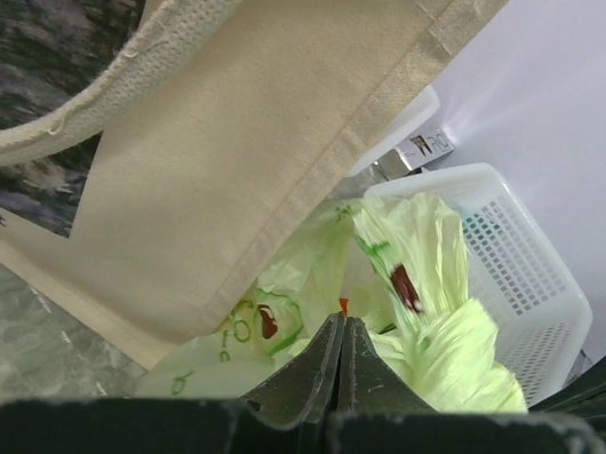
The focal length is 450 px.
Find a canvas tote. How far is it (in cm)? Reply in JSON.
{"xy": [237, 105], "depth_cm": 18.4}
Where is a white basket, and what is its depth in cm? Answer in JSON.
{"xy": [521, 281], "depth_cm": 65.8}
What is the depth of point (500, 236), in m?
0.664
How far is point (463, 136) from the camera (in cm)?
75.5
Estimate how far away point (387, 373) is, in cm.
9.6
